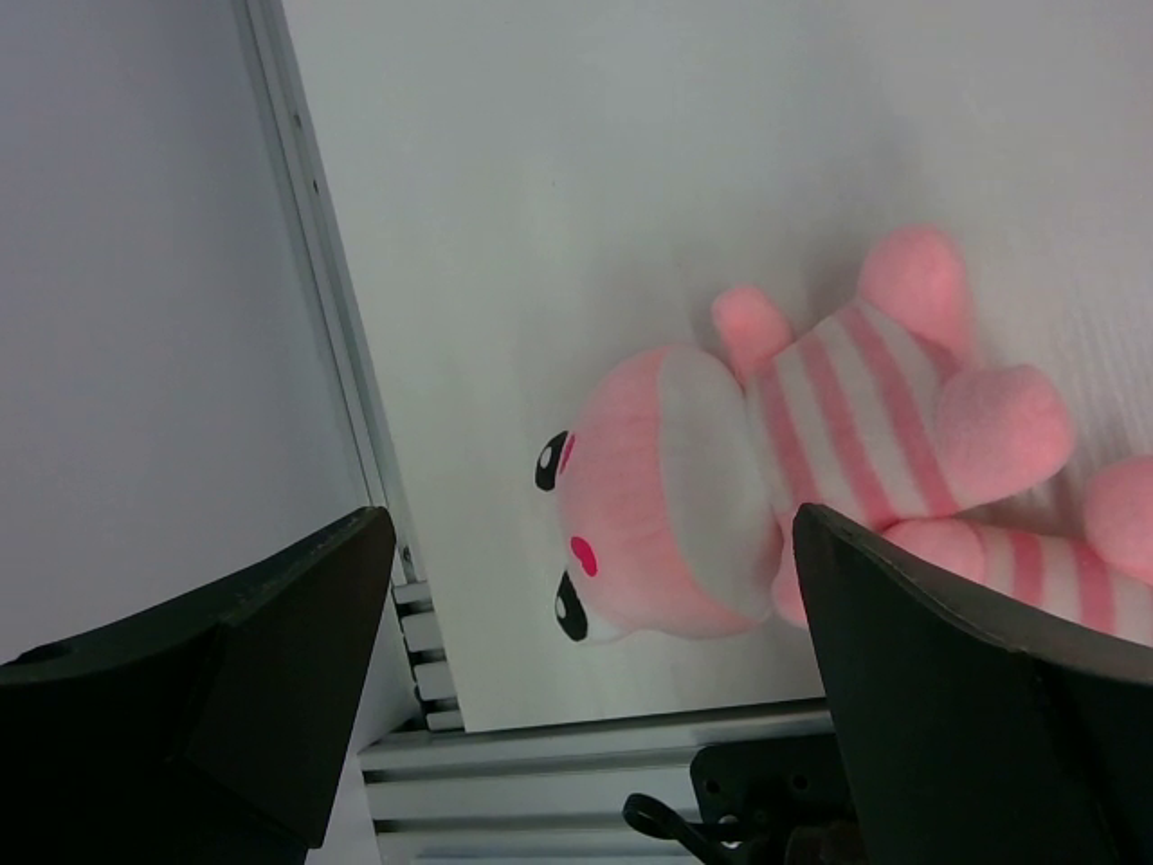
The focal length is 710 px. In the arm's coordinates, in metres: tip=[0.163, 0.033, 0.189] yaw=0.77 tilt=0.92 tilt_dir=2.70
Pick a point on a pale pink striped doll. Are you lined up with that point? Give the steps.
Pale pink striped doll: pixel (681, 473)
Going straight down, the gripper lands at: (715, 481)
Offset right in the picture ≈ -0.011 m
Offset up in the picture ≈ 0.003 m
Picture right, in the arm's axes = (cos(yaw), sin(yaw)) = (cos(0.77), sin(0.77)) = (0.718, 0.696)
Picture up, in the arm's axes = (-sin(yaw), cos(yaw)) = (-0.696, 0.718)
Move = offset right * picture right + offset up * picture up = -0.011 * (0.718, 0.696) + 0.003 * (-0.696, 0.718) = (-0.010, -0.006) m
New position = tip + move = (0.163, 0.033) + (-0.010, -0.006) = (0.153, 0.027) m
Distance to move = sqrt((-0.010)^2 + (-0.006)^2) = 0.012 m
Lined up (within 0.02 m)? 0.012 < 0.02, so yes
